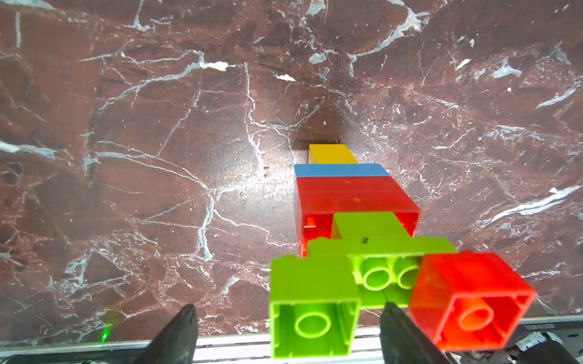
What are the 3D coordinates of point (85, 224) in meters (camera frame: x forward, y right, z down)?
(0.234, -0.197, 0.038)

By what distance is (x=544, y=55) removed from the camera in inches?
7.85

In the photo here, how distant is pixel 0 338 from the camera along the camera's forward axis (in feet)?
0.956

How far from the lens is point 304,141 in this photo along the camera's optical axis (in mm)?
215

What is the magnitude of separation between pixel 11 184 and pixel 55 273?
0.100 metres

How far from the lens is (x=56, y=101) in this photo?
0.604 ft

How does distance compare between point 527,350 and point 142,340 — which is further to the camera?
point 527,350

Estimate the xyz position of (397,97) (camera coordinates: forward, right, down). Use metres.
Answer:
(0.204, 0.089, -0.067)

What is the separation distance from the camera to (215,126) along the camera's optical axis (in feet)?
0.665

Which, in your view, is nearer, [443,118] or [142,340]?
[443,118]

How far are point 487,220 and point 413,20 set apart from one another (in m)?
0.218

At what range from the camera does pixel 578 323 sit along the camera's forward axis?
0.376m

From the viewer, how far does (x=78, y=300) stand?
275mm

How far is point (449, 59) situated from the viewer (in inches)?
7.65

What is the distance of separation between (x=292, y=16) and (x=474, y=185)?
23.0 cm

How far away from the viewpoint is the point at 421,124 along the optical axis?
21.7 cm

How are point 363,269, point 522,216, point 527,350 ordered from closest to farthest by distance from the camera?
point 363,269
point 522,216
point 527,350

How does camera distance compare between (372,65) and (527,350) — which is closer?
(372,65)

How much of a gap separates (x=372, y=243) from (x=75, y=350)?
0.404 m

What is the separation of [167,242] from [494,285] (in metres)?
0.257

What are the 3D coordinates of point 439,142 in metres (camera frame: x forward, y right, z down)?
(0.226, 0.136, -0.034)

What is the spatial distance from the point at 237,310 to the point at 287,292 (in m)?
0.251

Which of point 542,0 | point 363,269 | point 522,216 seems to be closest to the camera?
point 363,269
